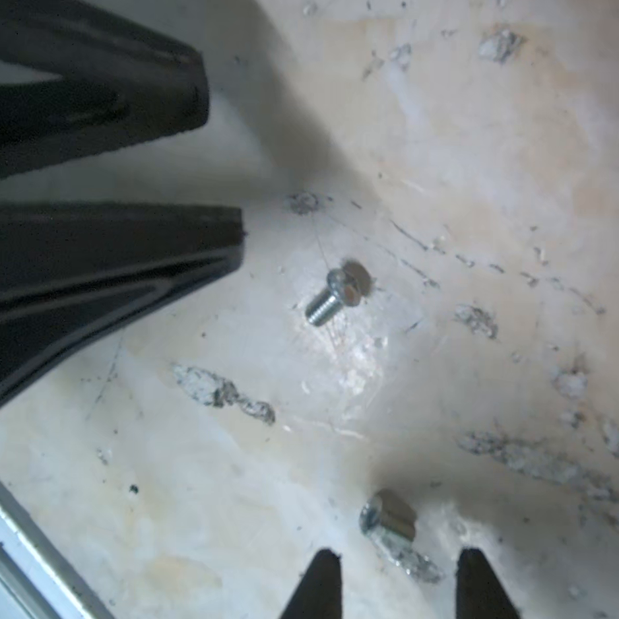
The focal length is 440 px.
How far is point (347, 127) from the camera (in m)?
0.095
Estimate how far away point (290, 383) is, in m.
0.109
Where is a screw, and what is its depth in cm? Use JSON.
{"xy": [342, 293], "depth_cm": 9.8}
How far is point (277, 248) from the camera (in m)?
0.103
